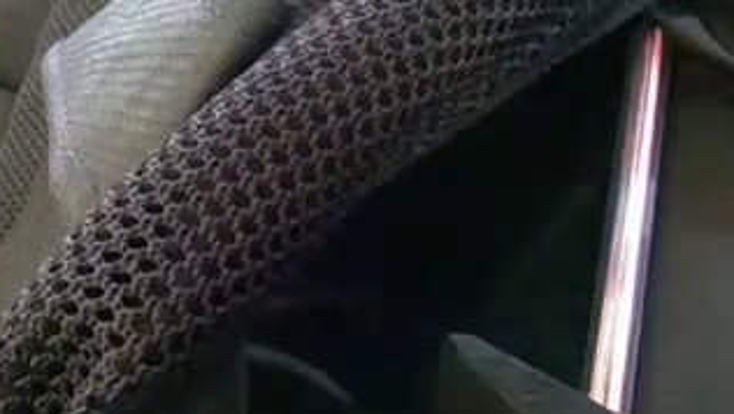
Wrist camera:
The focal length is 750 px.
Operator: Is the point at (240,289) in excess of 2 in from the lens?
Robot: Yes.
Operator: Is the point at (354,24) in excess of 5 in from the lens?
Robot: No.
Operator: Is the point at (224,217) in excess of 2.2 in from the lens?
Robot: Yes.
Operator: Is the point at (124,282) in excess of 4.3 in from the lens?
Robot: No.
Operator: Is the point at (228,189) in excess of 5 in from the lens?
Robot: No.
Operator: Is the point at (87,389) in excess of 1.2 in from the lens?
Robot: Yes.
